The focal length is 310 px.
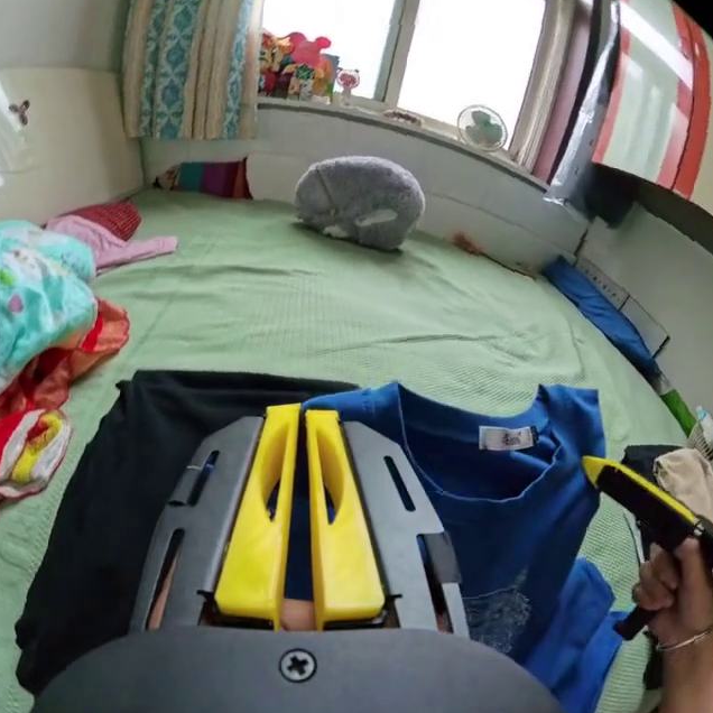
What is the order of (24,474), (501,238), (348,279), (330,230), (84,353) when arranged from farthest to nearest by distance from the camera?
(501,238) → (330,230) → (348,279) → (84,353) → (24,474)

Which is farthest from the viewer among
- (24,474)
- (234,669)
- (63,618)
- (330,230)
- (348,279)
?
(330,230)

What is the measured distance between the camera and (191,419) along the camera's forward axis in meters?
0.343

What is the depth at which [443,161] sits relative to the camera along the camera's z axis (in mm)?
1569

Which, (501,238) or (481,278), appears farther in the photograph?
(501,238)

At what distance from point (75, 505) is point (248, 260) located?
0.853 m

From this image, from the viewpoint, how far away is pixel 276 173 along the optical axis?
1533mm

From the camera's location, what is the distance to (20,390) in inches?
12.39

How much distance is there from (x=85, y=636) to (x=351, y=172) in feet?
4.555

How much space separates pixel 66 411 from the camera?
0.360m

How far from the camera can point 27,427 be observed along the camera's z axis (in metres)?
0.281

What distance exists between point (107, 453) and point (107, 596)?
14.5cm

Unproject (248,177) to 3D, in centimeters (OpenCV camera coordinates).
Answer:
(-53.1, -98.9, 152.4)

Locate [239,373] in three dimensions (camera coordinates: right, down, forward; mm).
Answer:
(-171, 21, 442)

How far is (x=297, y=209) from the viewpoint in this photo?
4.265 feet

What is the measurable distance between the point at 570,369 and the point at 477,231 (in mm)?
1159

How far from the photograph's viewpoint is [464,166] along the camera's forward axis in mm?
1584

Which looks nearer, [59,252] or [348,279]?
[59,252]

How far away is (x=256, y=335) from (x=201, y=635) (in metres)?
0.620

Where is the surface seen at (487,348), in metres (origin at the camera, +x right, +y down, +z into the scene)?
(0.363, -0.034, 0.856)

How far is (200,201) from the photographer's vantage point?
1.403m

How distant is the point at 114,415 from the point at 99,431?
0.029 metres

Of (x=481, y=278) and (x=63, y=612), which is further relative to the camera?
(x=481, y=278)
